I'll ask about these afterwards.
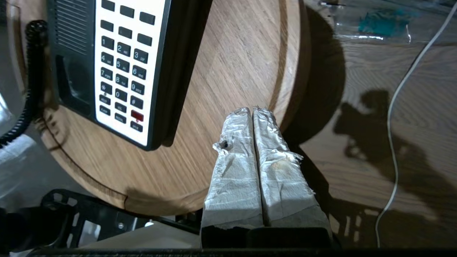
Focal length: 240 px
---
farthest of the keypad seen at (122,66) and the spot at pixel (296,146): the spot at pixel (296,146)
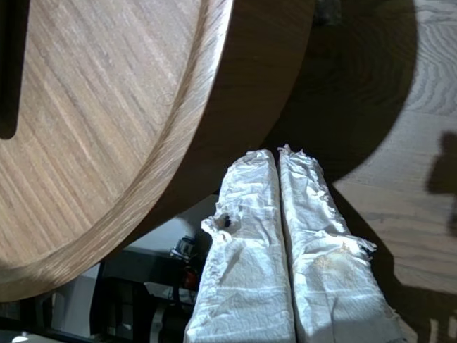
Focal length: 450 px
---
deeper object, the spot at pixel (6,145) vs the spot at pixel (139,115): the spot at pixel (6,145)
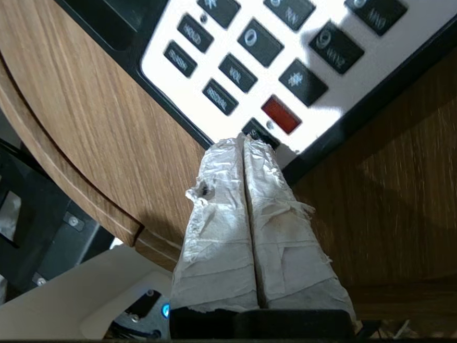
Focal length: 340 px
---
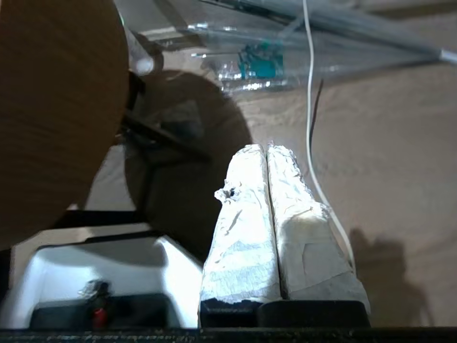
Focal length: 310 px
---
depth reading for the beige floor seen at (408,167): 26.3 inches
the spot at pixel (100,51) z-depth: 11.7 inches
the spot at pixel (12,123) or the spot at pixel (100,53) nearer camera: the spot at pixel (12,123)
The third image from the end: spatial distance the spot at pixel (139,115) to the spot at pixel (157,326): 20.8 inches
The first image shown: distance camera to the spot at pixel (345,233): 31.0 inches
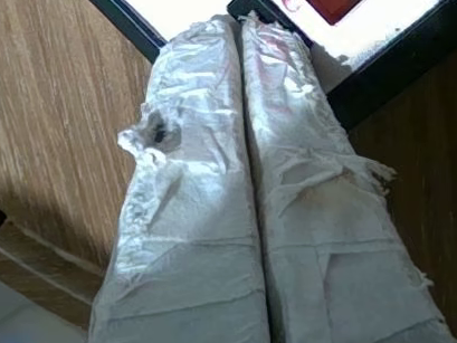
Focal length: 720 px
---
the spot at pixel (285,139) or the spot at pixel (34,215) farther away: the spot at pixel (34,215)
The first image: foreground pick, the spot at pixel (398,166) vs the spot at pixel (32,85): the spot at pixel (32,85)
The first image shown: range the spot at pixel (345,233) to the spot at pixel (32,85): 35.9 inches
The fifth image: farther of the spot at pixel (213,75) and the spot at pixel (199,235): the spot at pixel (213,75)
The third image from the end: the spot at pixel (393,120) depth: 5.6 inches
